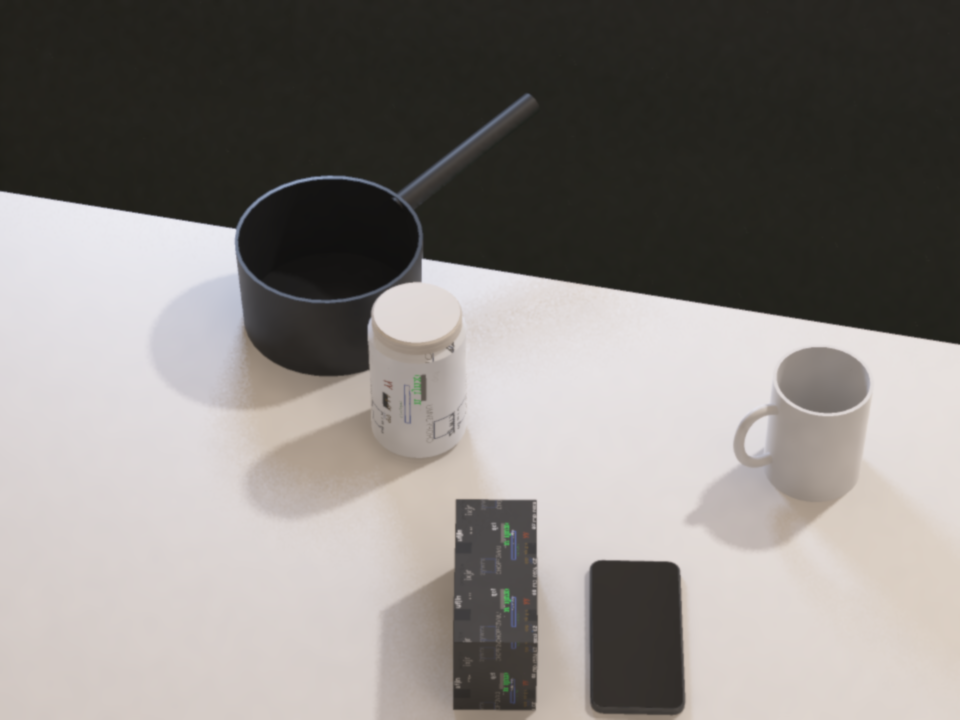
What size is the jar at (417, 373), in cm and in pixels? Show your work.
True size ≈ 15.6 cm
Edges: (417, 283), (417, 457)
Size in the image = 457 - 283 = 174 px
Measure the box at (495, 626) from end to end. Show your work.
True size ≈ 17.3 cm
Edges: (495, 499), (495, 709)
Size in the image = 709 - 499 = 210 px
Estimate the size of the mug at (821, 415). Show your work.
True size ≈ 13.4 cm
Edges: (776, 487), (858, 357)
Size in the image = √((858 - 776)² + (487 - 357)²) = 154 px
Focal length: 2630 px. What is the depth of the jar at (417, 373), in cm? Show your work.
Distance = focal length × true size / size in the image = 2630 × 15.6 / 174 = 235.8 cm
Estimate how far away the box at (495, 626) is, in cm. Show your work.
Distance = focal length × true size / size in the image = 2630 × 17.3 / 210 = 216.7 cm
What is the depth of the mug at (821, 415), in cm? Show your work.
Distance = focal length × true size / size in the image = 2630 × 13.4 / 154 = 228.8 cm
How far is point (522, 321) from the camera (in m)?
2.436
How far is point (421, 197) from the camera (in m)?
2.422
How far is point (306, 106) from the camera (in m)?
2.802
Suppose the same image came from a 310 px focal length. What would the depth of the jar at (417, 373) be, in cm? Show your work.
Distance = focal length × true size / size in the image = 310 × 15.6 / 174 = 27.8 cm
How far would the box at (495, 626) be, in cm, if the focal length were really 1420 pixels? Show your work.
Distance = focal length × true size / size in the image = 1420 × 17.3 / 210 = 117.0 cm
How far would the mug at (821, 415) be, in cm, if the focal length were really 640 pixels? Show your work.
Distance = focal length × true size / size in the image = 640 × 13.4 / 154 = 55.7 cm
